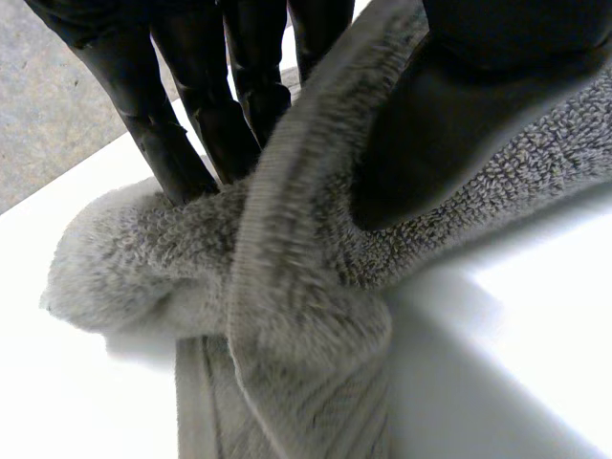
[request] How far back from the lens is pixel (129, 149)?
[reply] 562 mm
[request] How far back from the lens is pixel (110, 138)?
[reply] 631 mm
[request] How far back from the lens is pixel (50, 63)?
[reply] 558 mm
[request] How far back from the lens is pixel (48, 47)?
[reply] 550 mm
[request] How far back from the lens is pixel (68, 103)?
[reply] 587 mm
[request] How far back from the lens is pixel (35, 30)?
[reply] 536 mm
